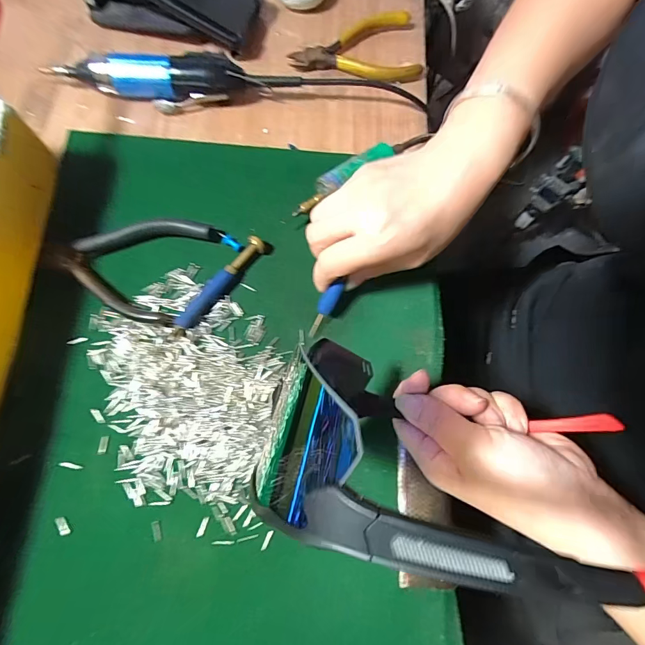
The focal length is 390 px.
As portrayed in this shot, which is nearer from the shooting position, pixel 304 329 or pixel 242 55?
pixel 304 329

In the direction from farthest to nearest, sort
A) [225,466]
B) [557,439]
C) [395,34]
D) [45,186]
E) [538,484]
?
[395,34]
[45,186]
[225,466]
[557,439]
[538,484]

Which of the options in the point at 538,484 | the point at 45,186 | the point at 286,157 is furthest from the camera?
the point at 286,157

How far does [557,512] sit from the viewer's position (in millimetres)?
179

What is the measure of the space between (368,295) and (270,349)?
0.08 metres

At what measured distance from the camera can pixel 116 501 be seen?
24.6 cm

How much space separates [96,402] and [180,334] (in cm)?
7.0

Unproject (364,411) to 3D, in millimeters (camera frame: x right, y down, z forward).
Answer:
(26, 55, 237)

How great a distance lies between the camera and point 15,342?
0.26 meters

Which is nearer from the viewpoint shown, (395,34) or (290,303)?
(290,303)

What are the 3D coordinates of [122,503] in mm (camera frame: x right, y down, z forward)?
(-127, 115, 246)

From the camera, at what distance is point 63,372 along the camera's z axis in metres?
0.28

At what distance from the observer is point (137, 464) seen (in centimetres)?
25.3

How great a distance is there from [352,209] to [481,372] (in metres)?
0.25

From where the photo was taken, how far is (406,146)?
32.8 cm

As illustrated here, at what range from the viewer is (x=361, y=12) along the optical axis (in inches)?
15.88

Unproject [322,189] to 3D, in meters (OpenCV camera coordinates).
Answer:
(0.000, -0.103, 0.299)

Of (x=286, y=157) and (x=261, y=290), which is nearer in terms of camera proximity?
(x=261, y=290)

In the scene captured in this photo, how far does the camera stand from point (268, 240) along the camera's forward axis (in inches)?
12.13

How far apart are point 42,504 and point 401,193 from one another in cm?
29.7

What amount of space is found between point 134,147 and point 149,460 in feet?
0.84

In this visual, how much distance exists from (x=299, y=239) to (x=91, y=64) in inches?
9.03

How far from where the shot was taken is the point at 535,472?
0.613 feet
